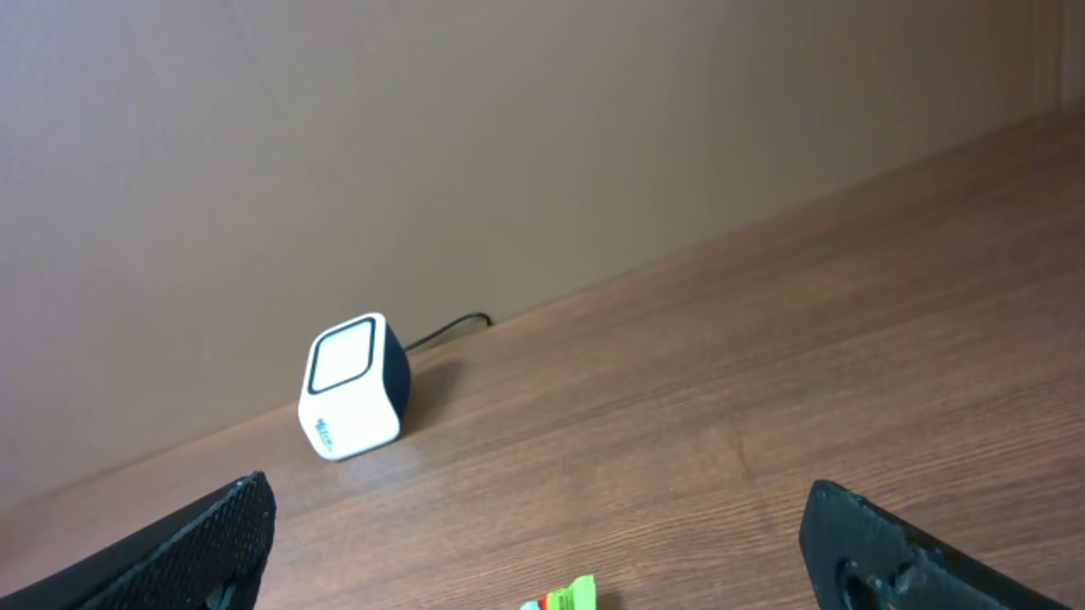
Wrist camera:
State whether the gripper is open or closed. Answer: Open
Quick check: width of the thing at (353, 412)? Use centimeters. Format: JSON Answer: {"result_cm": 10.9}
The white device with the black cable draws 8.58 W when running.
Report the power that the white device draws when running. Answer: 8.58 W
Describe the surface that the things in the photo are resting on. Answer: They are on a brown wood-grain surface next to a plain wall.
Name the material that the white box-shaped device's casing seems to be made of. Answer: Plastic
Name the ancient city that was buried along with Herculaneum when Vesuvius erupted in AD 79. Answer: Pompeii
